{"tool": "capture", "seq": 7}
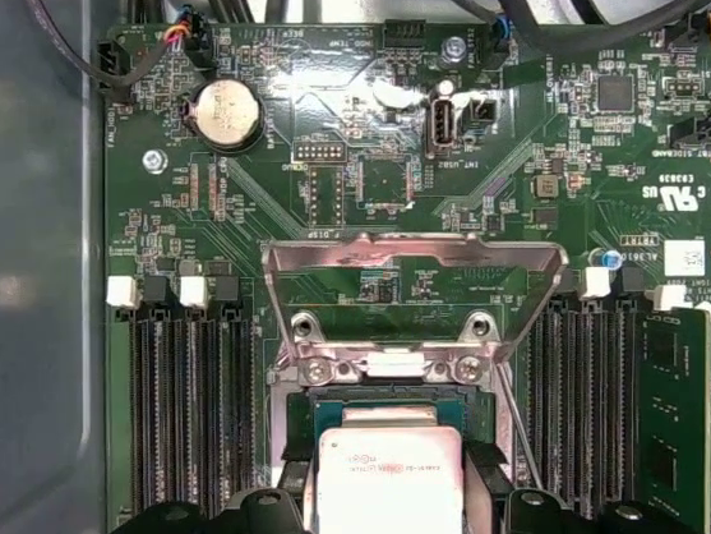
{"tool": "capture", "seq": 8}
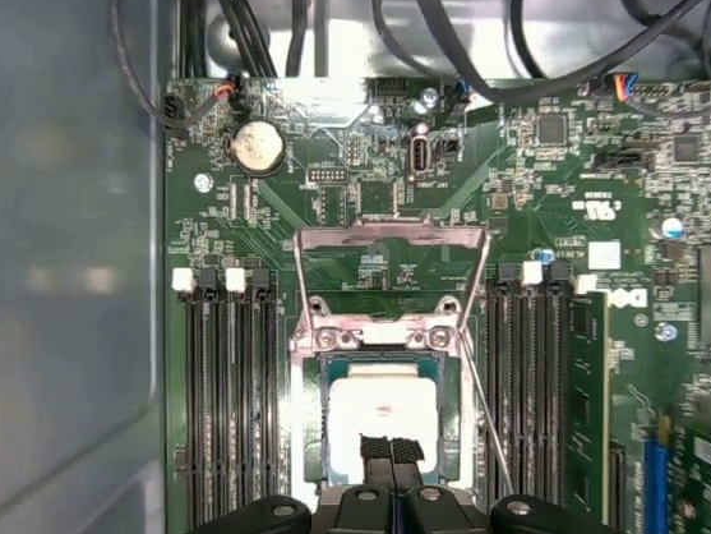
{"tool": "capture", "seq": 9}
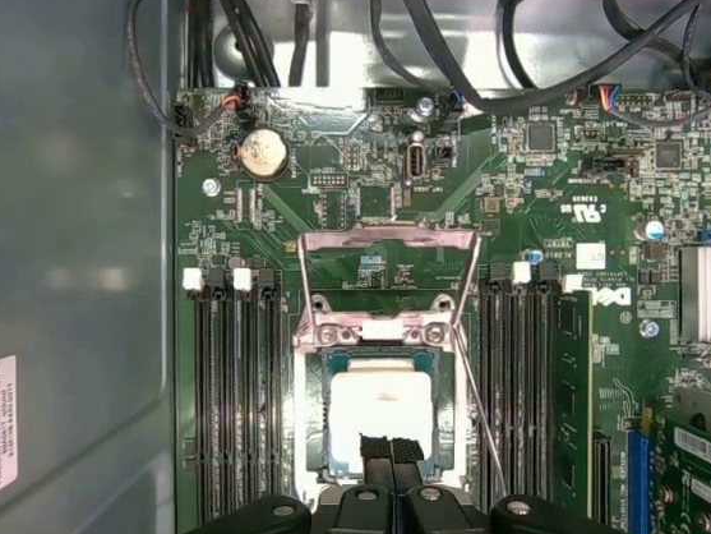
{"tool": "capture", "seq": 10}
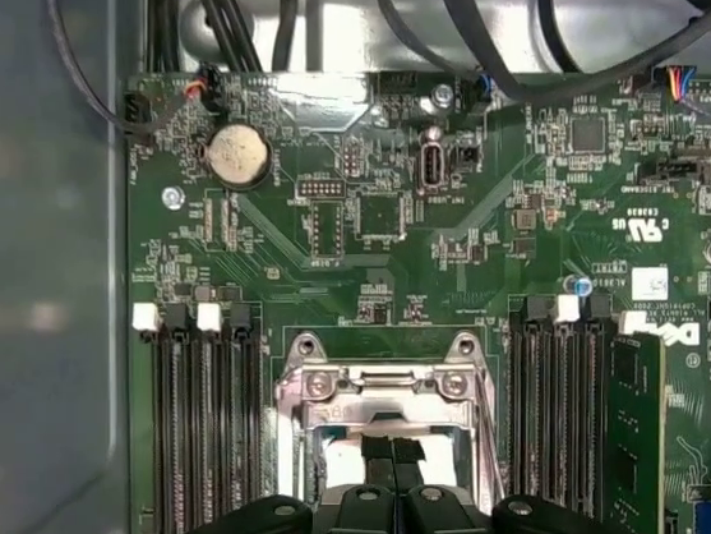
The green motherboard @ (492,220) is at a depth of 0.18 metres.
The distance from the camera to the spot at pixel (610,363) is 0.17 metres.
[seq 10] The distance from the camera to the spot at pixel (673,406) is 0.18 metres.
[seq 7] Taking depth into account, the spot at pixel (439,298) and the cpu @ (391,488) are 0.06 metres apart.
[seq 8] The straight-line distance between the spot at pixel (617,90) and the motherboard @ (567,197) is 0.05 metres.
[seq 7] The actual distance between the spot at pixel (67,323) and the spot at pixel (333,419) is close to 0.08 metres.
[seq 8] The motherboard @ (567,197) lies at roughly 0.22 metres from the camera.
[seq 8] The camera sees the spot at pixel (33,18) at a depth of 0.13 metres.
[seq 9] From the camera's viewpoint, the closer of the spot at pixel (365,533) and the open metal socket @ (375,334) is the spot at pixel (365,533).
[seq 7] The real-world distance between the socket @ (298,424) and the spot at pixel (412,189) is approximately 0.08 metres.
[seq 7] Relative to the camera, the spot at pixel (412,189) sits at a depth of 0.16 metres.
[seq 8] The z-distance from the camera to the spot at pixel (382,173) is 0.22 metres.
